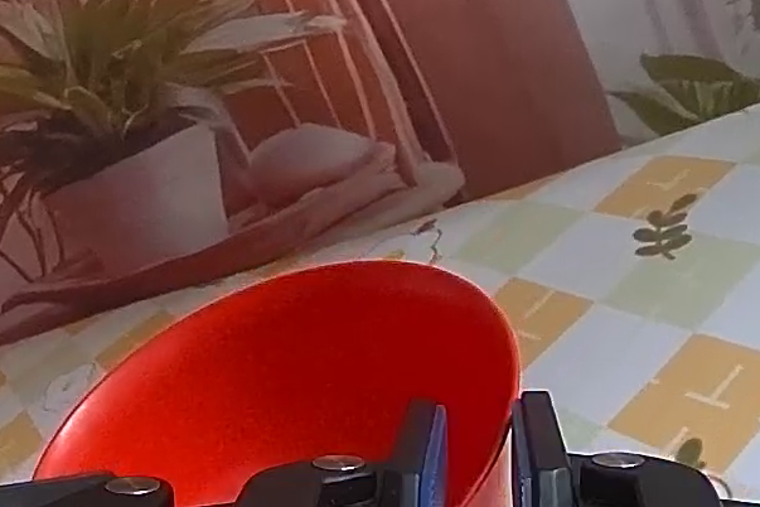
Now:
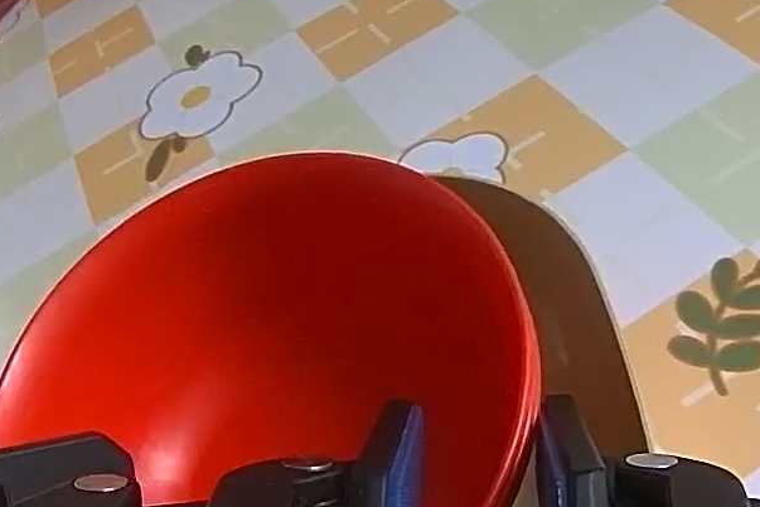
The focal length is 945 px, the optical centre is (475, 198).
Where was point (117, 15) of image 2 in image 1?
out of view
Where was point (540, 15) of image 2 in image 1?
out of view
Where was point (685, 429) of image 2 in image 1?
out of view
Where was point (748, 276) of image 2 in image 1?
out of view
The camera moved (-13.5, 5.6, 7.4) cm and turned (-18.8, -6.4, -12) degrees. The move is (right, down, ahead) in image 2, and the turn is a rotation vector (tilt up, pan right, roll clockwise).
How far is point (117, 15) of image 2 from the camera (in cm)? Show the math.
Same point in image 1: out of view, so can't triangulate
Depth ≈ 46.9 cm
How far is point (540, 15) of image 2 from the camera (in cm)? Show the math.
Same point in image 1: out of view, so can't triangulate
Depth ≈ 35.7 cm
